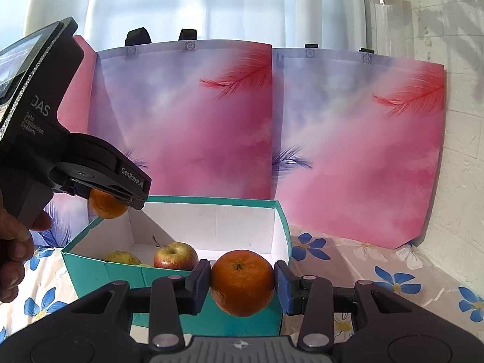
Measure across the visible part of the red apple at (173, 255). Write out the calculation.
Actual size: about 6.5 cm
Edges: (155, 254), (198, 257)
Size in the image = sqrt((198 - 155)^2 + (257 - 254)^2) = 43 px
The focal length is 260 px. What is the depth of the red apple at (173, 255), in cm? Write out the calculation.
Depth = focal length * actual size / size in the image = 260 * 6.5 / 43 = 39.3 cm
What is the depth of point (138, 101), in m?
0.445
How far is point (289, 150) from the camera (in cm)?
54.0
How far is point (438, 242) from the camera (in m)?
0.405
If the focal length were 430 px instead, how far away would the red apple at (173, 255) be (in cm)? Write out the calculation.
Depth = focal length * actual size / size in the image = 430 * 6.5 / 43 = 65.0 cm
